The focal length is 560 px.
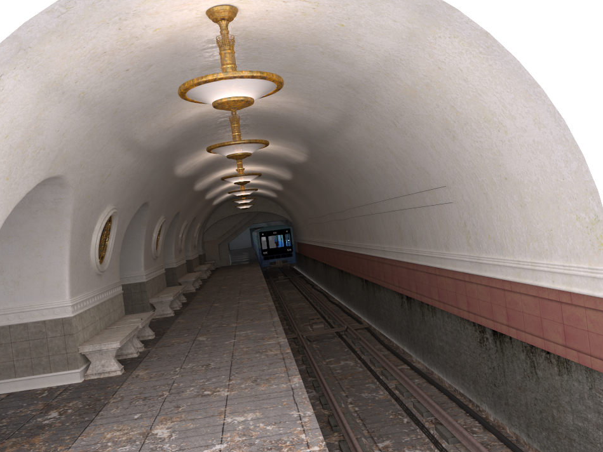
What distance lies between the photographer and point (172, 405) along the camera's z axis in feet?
21.3

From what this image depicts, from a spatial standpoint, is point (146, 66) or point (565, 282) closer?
point (565, 282)

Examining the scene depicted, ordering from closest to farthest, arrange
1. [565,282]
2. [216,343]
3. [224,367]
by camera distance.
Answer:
1. [565,282]
2. [224,367]
3. [216,343]

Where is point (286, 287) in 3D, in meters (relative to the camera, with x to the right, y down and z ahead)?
(-0.75, 3.15, 28.90)

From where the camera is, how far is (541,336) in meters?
5.86

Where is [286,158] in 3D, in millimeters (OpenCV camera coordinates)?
(-392, -1821, 15191)

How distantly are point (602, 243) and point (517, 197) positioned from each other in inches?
50.7

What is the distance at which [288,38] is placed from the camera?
6204mm

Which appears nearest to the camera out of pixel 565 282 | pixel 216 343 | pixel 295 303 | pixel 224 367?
pixel 565 282

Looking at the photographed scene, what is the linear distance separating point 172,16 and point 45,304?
16.4ft

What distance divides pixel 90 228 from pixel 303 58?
462 cm

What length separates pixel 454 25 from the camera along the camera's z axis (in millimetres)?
4625

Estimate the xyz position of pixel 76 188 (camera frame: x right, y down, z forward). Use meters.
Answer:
(-3.07, -0.51, 7.71)

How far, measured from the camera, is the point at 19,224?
7.90 metres

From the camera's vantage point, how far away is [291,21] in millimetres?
5702

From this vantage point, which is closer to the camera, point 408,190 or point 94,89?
point 94,89

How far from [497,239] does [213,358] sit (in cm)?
466

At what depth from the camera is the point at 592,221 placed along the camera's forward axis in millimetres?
4673

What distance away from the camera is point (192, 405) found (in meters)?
6.42

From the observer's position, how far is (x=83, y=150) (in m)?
7.10

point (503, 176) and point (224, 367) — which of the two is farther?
point (224, 367)

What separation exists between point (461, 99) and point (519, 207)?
4.17ft

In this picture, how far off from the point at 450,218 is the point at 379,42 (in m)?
3.08
